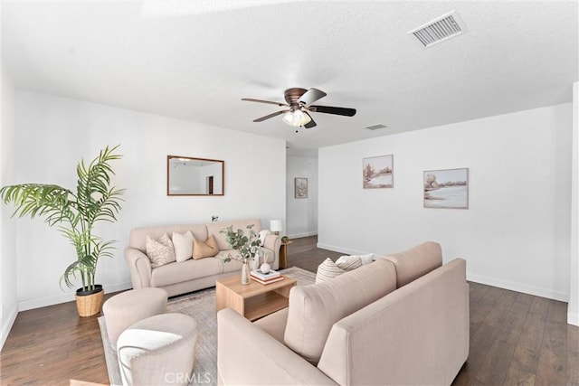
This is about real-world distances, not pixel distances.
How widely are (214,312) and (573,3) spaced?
3.85 meters

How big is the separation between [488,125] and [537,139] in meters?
0.61

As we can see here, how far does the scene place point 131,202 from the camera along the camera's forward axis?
12.3 feet

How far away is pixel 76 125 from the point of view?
335 centimetres

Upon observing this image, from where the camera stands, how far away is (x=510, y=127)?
3.70m

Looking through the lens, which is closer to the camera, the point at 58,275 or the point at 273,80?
the point at 273,80

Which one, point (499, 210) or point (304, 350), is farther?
point (499, 210)

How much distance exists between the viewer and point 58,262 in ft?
10.5

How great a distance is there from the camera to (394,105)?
344 centimetres

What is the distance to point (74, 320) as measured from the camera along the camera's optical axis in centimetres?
273

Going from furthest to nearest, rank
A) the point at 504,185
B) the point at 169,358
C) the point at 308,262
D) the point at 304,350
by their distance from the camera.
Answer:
the point at 308,262 > the point at 504,185 > the point at 169,358 > the point at 304,350

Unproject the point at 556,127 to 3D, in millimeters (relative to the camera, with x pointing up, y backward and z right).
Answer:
(860, -3367, 3530)

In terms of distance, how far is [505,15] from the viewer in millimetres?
1701

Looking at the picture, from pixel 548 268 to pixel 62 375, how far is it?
5.42 meters

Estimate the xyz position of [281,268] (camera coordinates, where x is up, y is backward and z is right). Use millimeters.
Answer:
(-1358, -4559, -137)

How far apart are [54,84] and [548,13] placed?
4479 mm

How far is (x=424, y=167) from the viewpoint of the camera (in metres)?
4.61

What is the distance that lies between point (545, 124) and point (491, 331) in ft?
9.36

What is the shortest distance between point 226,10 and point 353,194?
15.3 feet

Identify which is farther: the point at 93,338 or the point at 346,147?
the point at 346,147

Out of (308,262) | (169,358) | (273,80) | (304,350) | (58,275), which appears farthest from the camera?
(308,262)

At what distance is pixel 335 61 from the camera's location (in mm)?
2297

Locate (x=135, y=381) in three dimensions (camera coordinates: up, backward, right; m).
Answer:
(-1.21, -1.64, -0.99)
